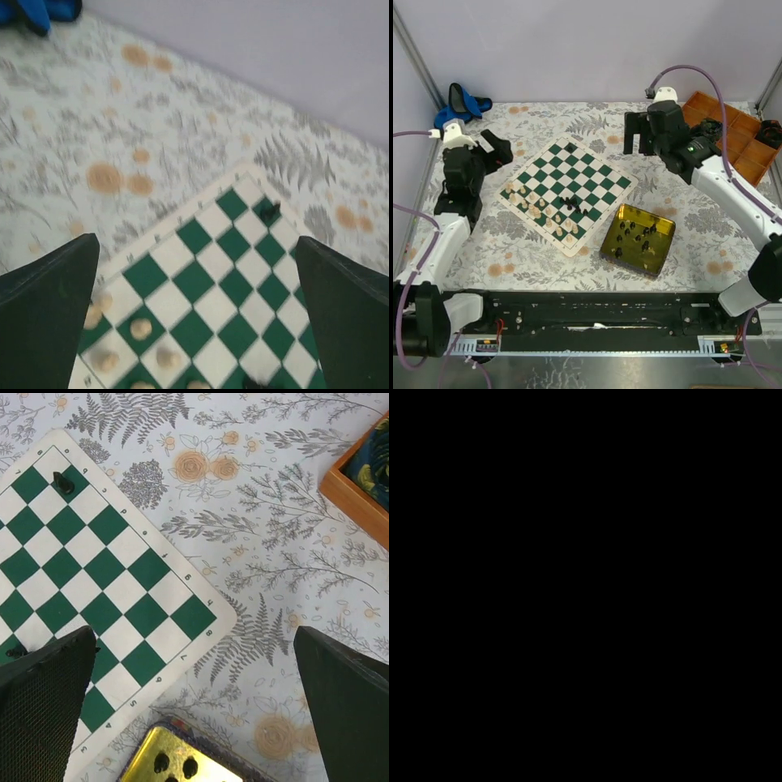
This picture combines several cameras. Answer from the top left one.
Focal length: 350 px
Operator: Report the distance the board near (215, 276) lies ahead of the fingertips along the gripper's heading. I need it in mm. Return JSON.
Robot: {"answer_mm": 102}
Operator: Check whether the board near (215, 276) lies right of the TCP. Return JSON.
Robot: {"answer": true}
